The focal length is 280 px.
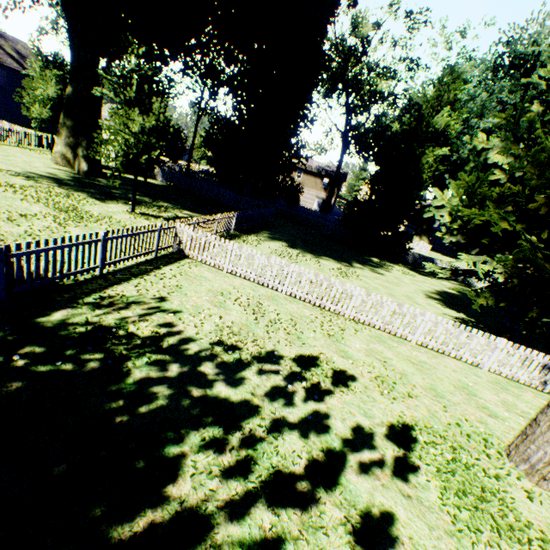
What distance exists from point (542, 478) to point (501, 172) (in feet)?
39.5

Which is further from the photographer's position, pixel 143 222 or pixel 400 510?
pixel 143 222

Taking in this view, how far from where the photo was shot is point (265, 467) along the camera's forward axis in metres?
4.21

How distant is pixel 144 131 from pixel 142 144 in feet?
2.02

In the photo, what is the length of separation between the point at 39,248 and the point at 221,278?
5.39m

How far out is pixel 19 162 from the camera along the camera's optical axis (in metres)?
18.2

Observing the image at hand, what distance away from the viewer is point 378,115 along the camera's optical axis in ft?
138

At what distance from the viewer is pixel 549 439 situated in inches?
210

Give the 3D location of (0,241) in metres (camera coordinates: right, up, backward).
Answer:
(-8.14, 0.98, -8.16)

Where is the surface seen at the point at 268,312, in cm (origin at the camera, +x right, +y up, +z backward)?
(-21, -121, -888)

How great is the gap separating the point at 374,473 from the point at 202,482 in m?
2.88

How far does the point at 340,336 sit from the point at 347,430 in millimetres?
3708

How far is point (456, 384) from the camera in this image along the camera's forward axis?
820cm

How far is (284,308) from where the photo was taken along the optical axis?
9.59m

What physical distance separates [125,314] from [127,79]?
11748 millimetres

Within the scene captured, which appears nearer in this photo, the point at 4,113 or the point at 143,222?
the point at 143,222

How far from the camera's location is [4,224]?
9281 mm

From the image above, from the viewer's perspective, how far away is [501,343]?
9.20m

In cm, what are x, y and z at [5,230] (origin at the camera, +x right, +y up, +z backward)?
(-873, 143, -891)

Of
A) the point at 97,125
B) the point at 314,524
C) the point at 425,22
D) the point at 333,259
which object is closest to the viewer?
the point at 314,524

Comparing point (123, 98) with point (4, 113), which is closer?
point (123, 98)

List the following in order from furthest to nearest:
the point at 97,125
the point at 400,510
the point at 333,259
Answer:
1. the point at 97,125
2. the point at 333,259
3. the point at 400,510

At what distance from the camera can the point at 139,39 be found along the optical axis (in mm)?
26281
